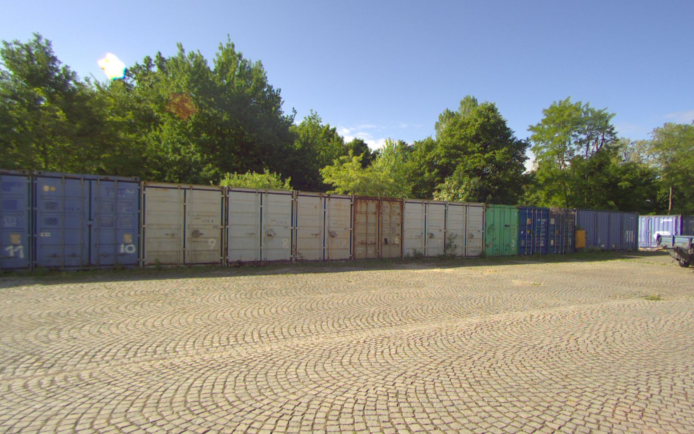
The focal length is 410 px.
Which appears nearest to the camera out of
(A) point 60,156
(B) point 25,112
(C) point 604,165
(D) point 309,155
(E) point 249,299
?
(E) point 249,299

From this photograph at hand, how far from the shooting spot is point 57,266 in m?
11.2

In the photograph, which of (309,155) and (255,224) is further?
(309,155)

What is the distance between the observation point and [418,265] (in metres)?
15.1

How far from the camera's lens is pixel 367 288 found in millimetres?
9615

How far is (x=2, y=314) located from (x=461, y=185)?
120ft

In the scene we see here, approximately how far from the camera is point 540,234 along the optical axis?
21777 millimetres

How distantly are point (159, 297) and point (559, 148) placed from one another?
48.0 meters

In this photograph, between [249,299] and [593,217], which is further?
[593,217]

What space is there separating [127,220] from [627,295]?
1380 centimetres

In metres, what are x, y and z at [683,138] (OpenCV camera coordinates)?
(39.09, -8.77, 46.62)

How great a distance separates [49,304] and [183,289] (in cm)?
245

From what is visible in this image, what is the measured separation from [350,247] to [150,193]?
23.5ft

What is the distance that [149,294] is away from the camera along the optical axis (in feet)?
27.3

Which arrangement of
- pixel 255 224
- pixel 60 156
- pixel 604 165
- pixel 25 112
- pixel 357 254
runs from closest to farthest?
pixel 255 224, pixel 357 254, pixel 25 112, pixel 60 156, pixel 604 165

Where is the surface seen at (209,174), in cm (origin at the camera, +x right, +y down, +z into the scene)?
(-955, -287, 2860)

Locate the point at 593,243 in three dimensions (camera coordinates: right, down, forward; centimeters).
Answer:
(1550, 158, 2518)

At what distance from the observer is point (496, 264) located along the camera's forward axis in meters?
15.8

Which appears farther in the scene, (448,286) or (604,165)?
(604,165)

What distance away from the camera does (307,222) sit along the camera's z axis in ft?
49.2

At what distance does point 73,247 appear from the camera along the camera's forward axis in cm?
1145

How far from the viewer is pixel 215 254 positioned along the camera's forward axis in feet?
43.8

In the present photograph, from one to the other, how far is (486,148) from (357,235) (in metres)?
29.8
